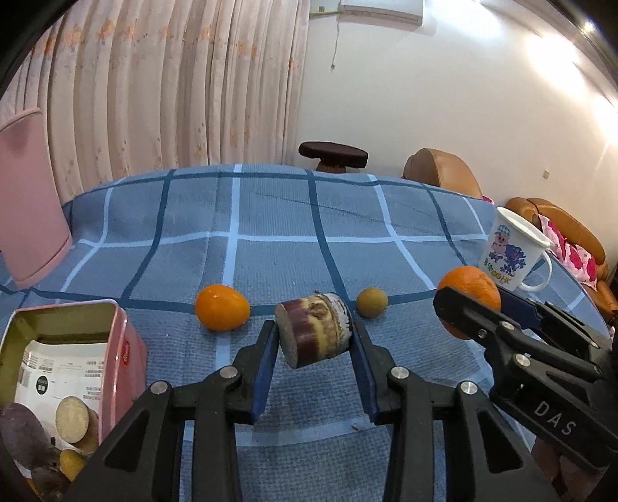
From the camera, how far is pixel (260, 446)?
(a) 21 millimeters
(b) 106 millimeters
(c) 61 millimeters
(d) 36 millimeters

(b) 106 millimeters

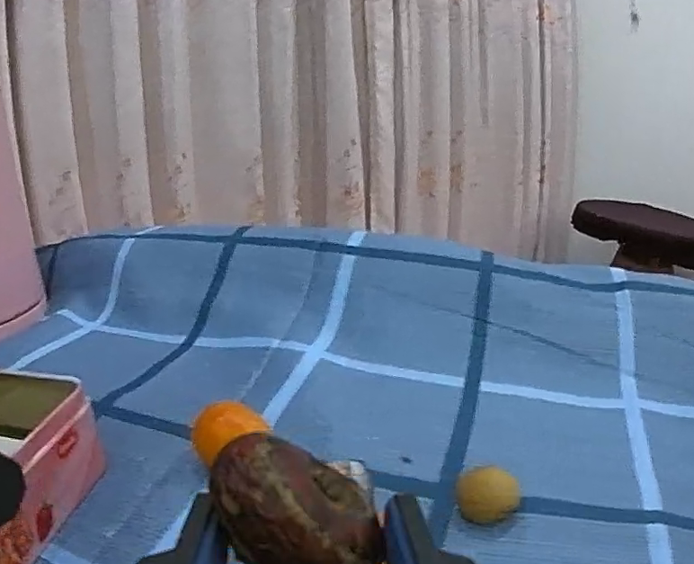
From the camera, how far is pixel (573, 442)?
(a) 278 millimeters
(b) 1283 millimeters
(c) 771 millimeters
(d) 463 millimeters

(a) 278 millimeters

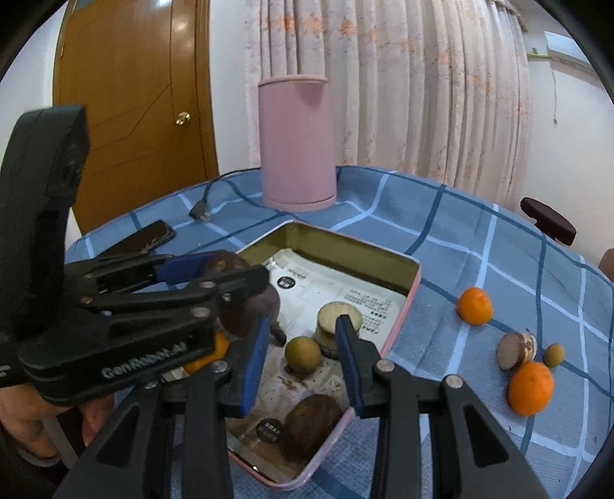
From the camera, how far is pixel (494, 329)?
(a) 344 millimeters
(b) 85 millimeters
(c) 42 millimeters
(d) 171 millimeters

(d) 171 millimeters

